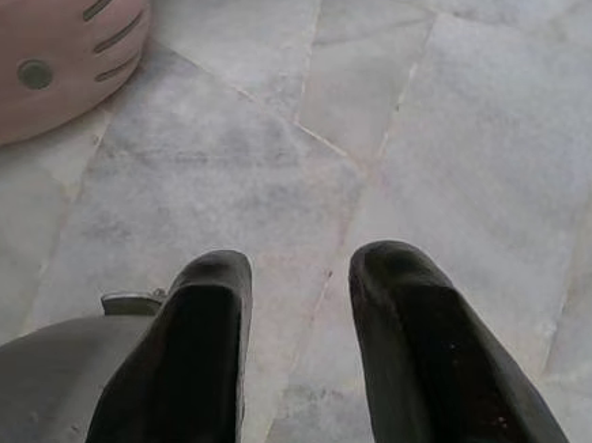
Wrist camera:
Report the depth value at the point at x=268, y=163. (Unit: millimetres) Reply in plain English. I'd estimate 648 millimeters.
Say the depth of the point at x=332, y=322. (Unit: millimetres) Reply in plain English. Somewhere near 645 millimeters.
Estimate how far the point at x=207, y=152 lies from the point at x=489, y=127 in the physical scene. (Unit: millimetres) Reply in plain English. I get 340 millimeters.
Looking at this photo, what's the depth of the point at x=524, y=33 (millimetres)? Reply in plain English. Depth: 685 millimeters.
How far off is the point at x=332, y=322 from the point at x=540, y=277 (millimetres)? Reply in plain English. 254 millimeters
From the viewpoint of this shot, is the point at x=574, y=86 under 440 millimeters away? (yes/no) no
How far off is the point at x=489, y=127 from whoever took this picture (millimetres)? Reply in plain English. Looks like 675 millimeters.
